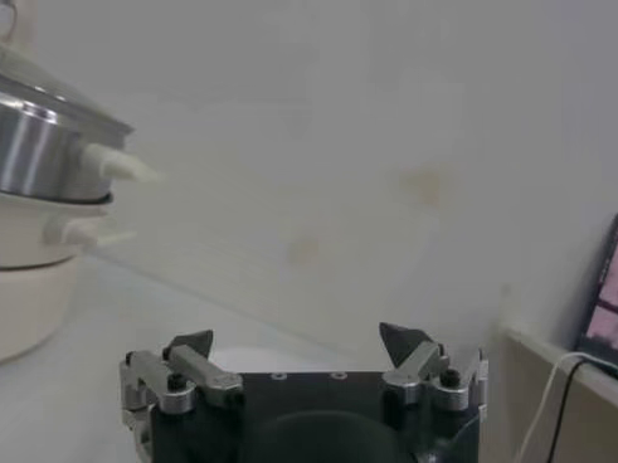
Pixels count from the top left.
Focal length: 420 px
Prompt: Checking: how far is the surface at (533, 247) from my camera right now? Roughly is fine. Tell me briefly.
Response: The surface at (533, 247) sits about 756 millimetres away.

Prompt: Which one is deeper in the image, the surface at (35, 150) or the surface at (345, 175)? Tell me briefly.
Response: The surface at (345, 175) is further.

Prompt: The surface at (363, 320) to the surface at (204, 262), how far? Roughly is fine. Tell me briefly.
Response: Estimated: 291 millimetres.

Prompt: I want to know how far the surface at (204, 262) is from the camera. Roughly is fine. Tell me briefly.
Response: Approximately 677 millimetres.

